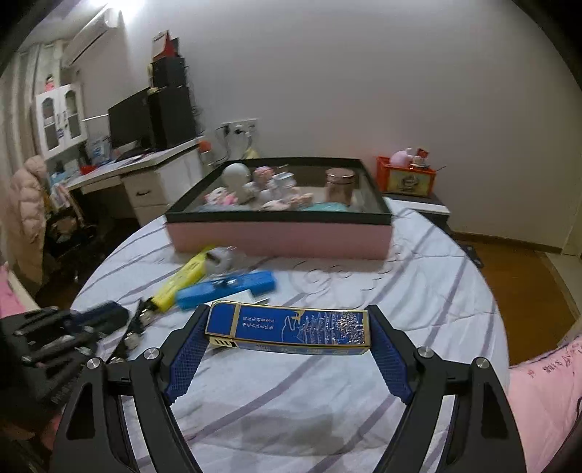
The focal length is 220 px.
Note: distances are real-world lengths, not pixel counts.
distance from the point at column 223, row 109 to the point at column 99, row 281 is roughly 132 centimeters
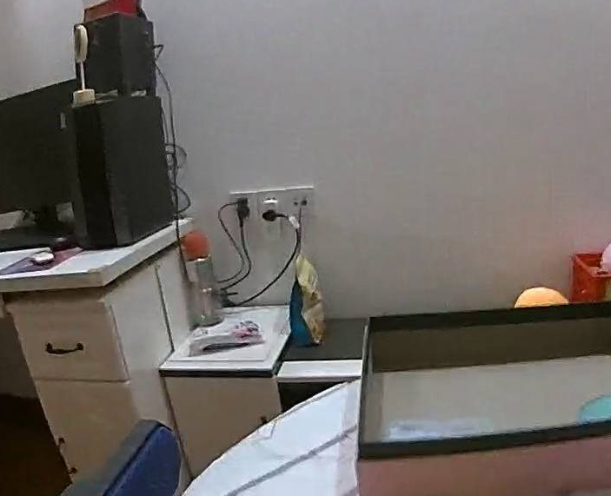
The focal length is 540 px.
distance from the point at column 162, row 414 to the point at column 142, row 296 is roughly 29 centimeters
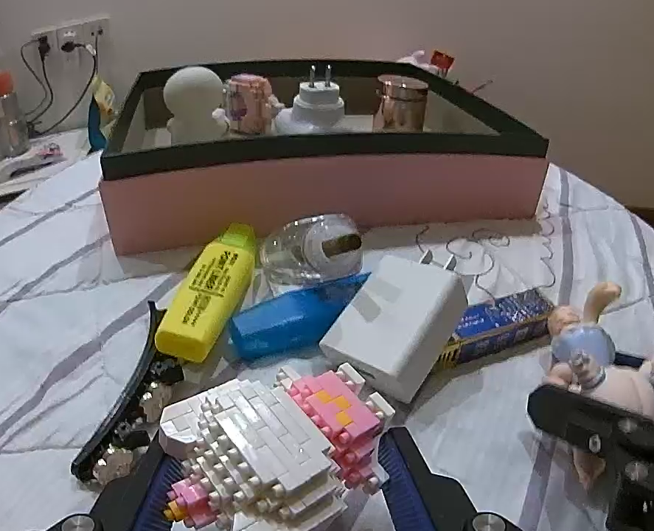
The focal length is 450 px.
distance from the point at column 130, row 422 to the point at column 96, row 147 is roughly 117 centimeters
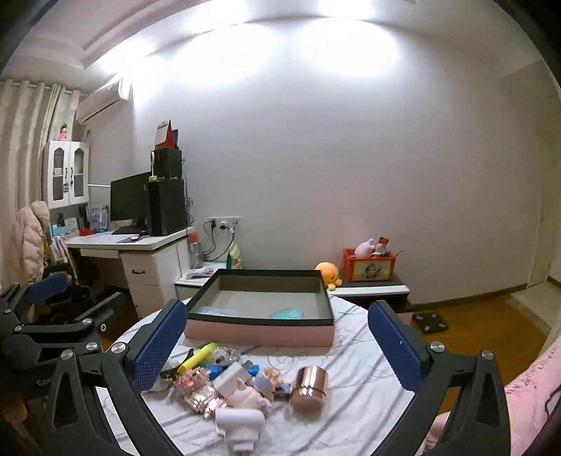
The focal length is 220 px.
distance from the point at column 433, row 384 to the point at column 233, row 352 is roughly 31 centimeters
